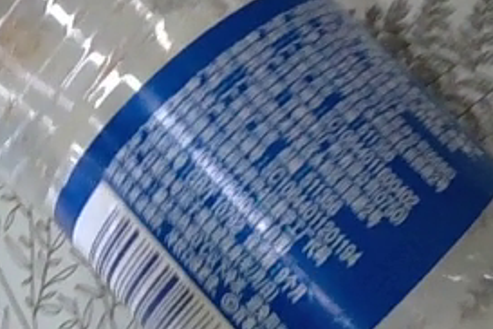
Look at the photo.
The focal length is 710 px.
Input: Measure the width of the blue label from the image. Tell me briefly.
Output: Width-wise, the blue label comes in at 1.9 in.
